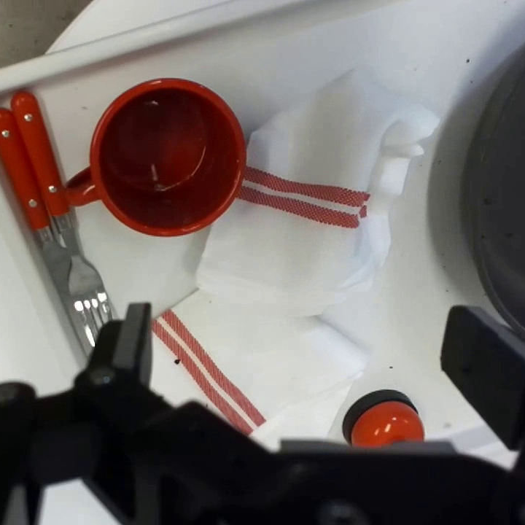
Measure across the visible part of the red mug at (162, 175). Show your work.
Physical span ≈ 9.0 cm
Opposite edges: (145, 233), (190, 81)
Apparent span = √((190 - 145)² + (233 - 81)²) = 159 px
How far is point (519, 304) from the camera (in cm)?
45.8
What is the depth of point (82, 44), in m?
0.328
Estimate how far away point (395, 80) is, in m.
0.385
